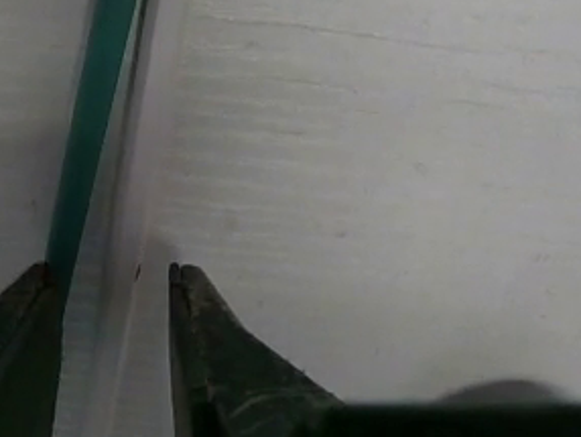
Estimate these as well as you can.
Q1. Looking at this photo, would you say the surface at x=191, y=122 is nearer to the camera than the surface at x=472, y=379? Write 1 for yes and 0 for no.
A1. 1

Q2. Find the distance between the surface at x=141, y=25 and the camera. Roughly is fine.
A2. 14 centimeters.

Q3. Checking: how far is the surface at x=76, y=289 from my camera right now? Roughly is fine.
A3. It's 15 centimeters away.

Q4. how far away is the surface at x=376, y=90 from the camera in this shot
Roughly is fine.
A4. Close to 15 centimeters.

